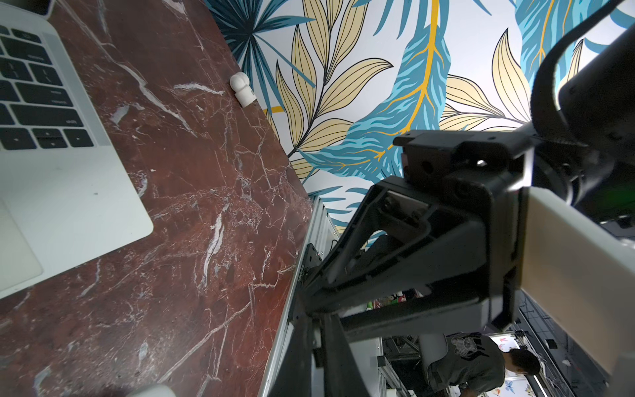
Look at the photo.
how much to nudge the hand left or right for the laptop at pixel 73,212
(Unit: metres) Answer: 0.207 m to the left
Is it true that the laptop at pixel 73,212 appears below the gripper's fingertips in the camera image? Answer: no
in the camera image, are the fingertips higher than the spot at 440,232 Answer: no
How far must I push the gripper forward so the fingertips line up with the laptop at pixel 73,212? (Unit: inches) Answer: 4.0 in
